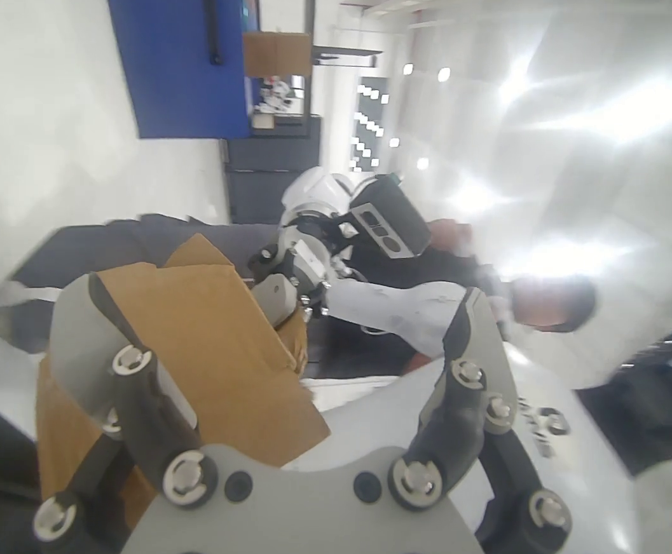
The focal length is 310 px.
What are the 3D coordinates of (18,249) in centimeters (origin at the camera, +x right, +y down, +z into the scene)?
(-29.2, -2.6, 24.3)

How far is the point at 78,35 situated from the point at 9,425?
26.13 inches

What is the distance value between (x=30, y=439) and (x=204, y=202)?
9.768ft

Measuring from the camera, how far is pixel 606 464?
35.9cm

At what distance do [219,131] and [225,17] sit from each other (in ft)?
0.650

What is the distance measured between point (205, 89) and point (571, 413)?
2.574ft

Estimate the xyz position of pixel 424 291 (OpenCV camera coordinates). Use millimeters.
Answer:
(165, 27, 588)

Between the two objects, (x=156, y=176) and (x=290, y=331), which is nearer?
(x=290, y=331)

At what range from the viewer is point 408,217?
248 mm

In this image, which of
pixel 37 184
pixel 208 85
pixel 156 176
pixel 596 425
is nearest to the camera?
pixel 37 184

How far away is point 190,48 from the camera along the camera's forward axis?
51.5 centimetres

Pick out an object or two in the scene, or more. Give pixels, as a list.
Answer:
- carton (185, 337)

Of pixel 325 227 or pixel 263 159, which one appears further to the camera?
pixel 263 159

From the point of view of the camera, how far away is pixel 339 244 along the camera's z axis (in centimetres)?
32.9

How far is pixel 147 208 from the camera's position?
1.852m

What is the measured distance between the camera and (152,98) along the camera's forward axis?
1.742ft

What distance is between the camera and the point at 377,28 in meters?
6.755

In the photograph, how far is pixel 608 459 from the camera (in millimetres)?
366
